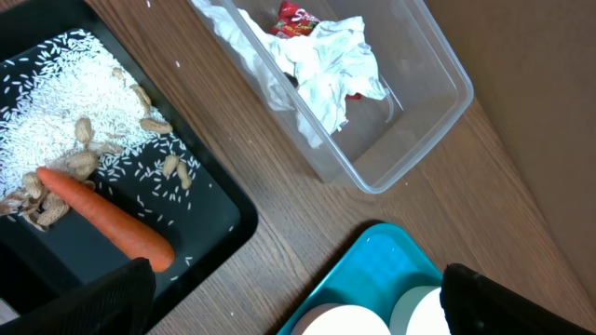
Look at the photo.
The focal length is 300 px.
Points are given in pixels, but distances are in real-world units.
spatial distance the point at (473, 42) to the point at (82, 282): 559 mm.
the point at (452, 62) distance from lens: 328 mm.
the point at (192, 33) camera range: 327 mm.
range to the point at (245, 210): 322 mm.
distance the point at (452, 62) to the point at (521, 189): 301 mm.
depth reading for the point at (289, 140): 356 mm.
